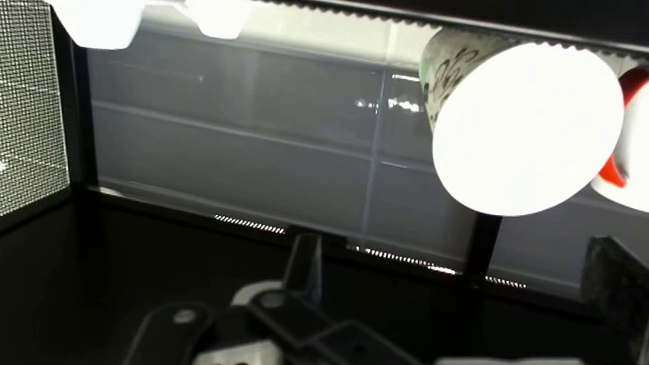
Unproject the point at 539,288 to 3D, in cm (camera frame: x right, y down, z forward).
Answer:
(27.0, 13.3, 59.5)

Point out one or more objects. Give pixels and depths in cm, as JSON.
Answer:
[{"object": "paper cup", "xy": [461, 67], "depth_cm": 23.6}]

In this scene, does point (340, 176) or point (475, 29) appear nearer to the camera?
point (475, 29)

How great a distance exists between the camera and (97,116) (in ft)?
2.209

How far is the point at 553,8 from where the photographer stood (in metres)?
0.175

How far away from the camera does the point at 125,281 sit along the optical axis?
0.515 m

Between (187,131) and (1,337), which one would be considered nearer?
(1,337)

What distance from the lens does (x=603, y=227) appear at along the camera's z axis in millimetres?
549

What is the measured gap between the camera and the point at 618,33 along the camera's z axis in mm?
173

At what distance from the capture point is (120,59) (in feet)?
2.069

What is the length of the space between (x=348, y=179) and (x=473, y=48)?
0.373 m

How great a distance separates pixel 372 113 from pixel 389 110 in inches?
0.79

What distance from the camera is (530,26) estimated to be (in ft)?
0.590

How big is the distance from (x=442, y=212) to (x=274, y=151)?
222 mm

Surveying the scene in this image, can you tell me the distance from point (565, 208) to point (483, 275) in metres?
0.127

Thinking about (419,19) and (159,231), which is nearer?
(419,19)

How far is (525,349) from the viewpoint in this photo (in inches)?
19.39

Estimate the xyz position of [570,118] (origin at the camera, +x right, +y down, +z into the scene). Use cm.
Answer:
(11.6, -3.0, 22.5)
